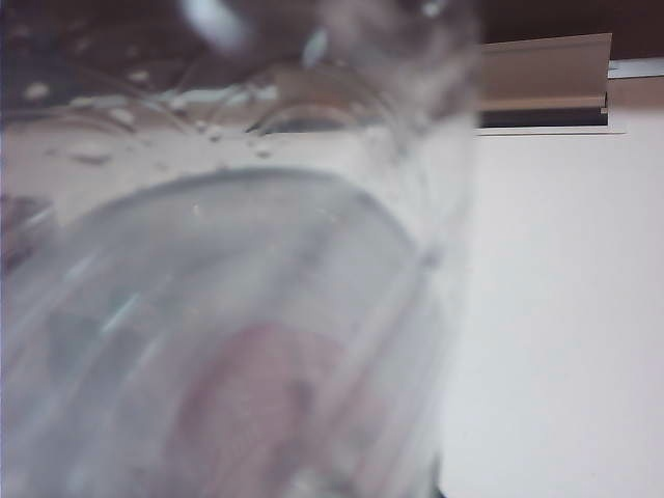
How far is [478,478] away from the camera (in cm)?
15.7

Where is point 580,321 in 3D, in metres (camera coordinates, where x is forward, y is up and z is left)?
(0.210, -0.033, -0.108)

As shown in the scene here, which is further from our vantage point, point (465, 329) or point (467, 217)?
point (467, 217)

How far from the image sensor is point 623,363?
18.6 cm

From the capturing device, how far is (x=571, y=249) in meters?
0.26

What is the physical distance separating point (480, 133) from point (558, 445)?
0.32 m

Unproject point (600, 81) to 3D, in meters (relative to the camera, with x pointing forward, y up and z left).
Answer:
(0.442, 0.155, -0.244)

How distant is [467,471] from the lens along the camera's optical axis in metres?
0.16

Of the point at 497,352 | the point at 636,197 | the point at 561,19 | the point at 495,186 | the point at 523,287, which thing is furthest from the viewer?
the point at 561,19

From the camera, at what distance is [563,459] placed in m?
0.16

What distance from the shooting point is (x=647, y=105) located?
415mm

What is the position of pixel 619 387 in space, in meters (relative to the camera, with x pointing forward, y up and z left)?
(0.177, -0.052, -0.106)

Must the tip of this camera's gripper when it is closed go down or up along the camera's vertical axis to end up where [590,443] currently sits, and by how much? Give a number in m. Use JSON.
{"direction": "down", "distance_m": 0.029}

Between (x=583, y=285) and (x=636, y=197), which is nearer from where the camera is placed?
(x=583, y=285)

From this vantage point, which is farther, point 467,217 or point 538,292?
point 467,217

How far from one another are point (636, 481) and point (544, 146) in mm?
288

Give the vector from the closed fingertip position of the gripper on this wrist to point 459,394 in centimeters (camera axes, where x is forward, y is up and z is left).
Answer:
(9.2, -2.1, -5.7)

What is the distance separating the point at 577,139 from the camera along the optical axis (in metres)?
0.38

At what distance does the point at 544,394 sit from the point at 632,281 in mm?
86

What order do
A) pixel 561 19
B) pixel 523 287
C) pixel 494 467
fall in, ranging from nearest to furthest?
1. pixel 494 467
2. pixel 523 287
3. pixel 561 19

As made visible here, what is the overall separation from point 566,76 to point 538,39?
0.04 metres

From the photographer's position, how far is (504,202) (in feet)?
1.03

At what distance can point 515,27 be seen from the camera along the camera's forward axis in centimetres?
47.5

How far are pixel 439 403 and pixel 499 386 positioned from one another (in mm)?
25

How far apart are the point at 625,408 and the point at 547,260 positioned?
97mm

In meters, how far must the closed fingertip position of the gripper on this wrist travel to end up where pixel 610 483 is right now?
0.11
